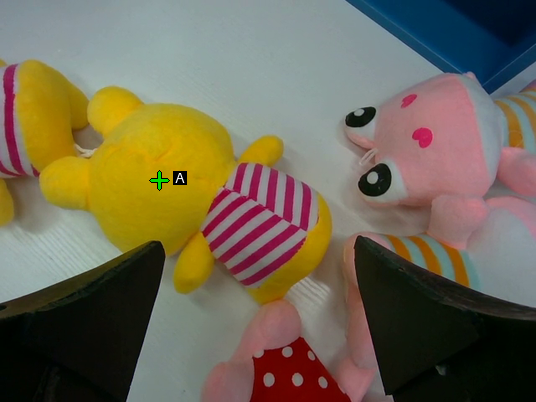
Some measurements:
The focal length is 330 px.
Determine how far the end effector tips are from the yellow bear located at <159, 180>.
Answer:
3.8 in
